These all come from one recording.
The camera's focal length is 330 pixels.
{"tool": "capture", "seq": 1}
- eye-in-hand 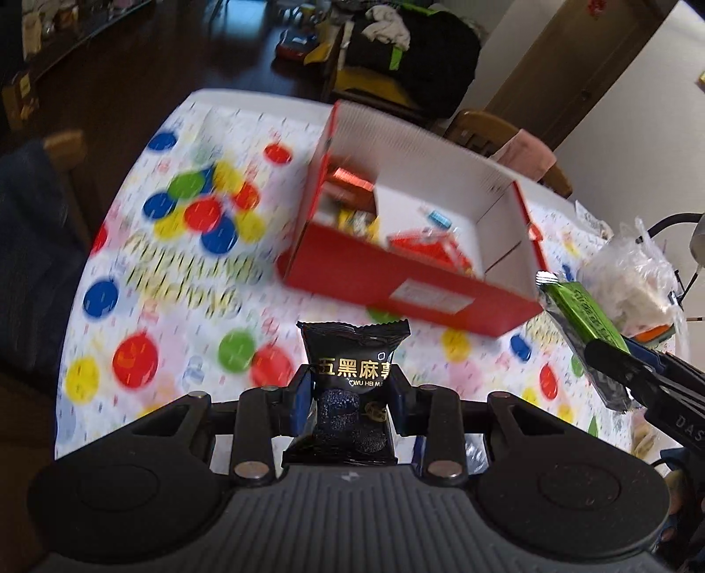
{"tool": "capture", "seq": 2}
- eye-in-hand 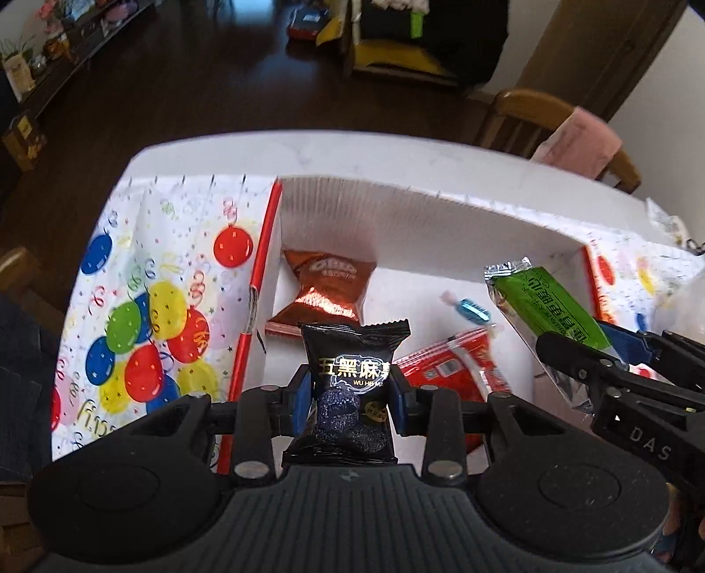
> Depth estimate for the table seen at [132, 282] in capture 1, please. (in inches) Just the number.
10.8
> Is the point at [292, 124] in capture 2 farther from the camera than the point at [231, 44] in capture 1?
no
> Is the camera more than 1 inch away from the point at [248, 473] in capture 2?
yes
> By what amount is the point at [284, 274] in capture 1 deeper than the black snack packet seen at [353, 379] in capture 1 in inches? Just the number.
7.9
